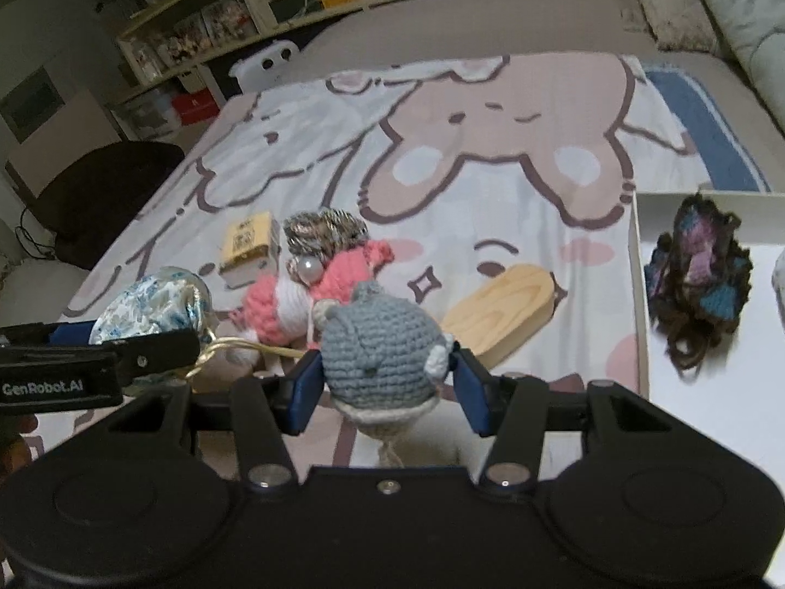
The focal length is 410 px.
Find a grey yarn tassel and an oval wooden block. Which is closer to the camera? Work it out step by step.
Grey yarn tassel: at (324, 231), depth ≈ 30.5 cm
Oval wooden block: at (501, 316), depth ≈ 26.0 cm
Compare the depths: 26.0 < 30.5
Closer: oval wooden block
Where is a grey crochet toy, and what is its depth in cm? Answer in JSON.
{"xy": [381, 351], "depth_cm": 12.0}
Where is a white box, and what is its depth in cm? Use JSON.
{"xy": [722, 403], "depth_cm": 17.4}
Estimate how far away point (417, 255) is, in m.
0.34
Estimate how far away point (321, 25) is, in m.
1.11
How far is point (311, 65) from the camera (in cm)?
77.8
